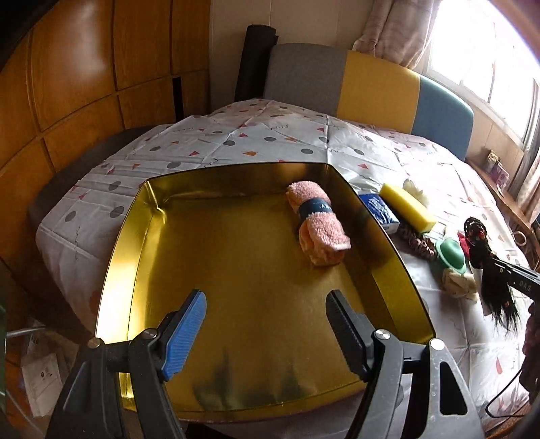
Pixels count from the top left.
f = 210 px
The camera is separated from the blue tissue pack by 26.5 centimetres.
A gripper closing on the pink towel needs an opening of about 4.6 centimetres.
The pink towel is at a depth of 20.5 centimetres.
